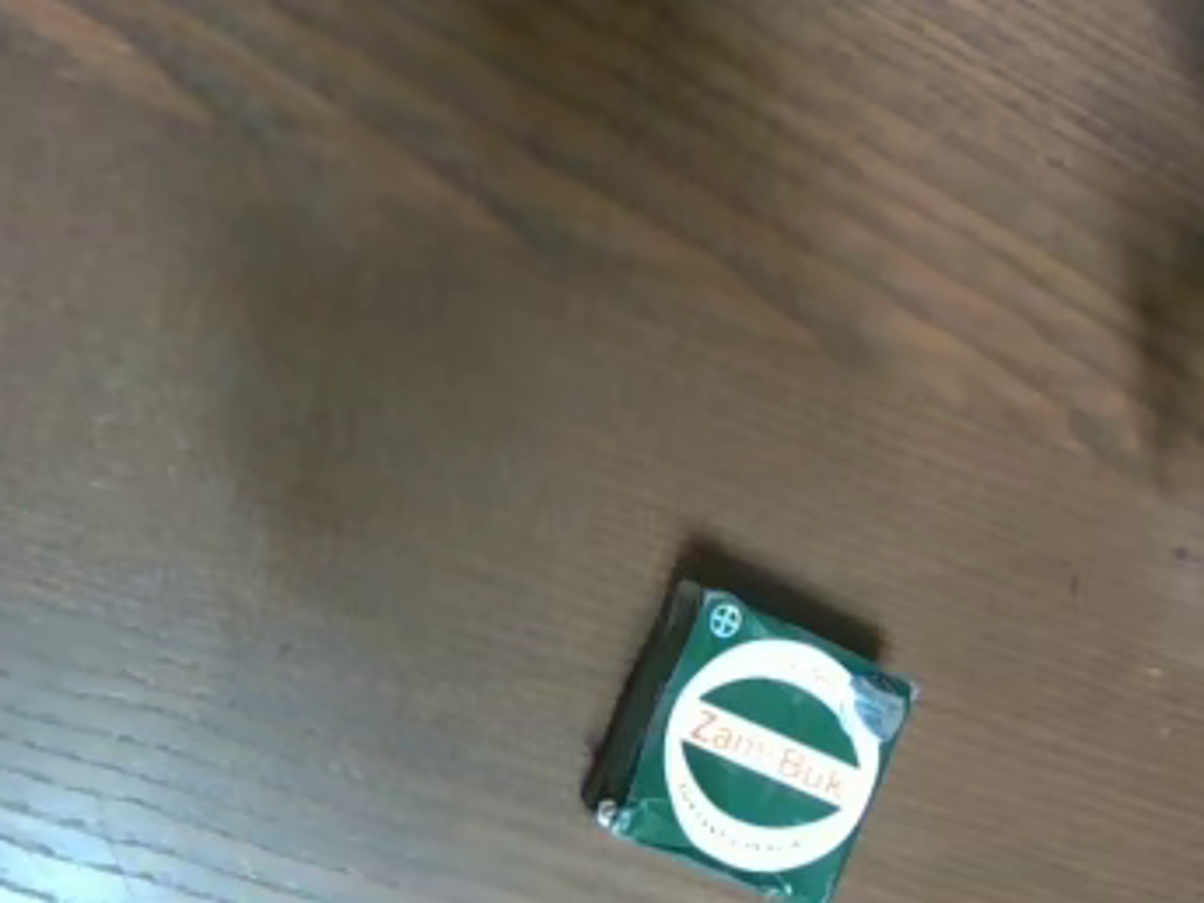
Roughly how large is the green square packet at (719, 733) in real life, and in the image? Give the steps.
Physical span ≈ 6.5 cm
Endpoints: (624, 693), (869, 797)
Span in pixels = sqrt((869 - 624)^2 + (797 - 693)^2) = 266 px
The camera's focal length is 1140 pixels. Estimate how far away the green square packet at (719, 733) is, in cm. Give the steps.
Distance from the camera = focal length * physical span / span in pixels = 1140 * 6.5 / 266 = 27.9 cm
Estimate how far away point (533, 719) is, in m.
0.279
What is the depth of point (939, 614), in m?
0.312
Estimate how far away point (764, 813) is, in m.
0.270
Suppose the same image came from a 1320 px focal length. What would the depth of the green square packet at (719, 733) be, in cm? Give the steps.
Distance from the camera = focal length * physical span / span in pixels = 1320 * 6.5 / 266 = 32.3 cm
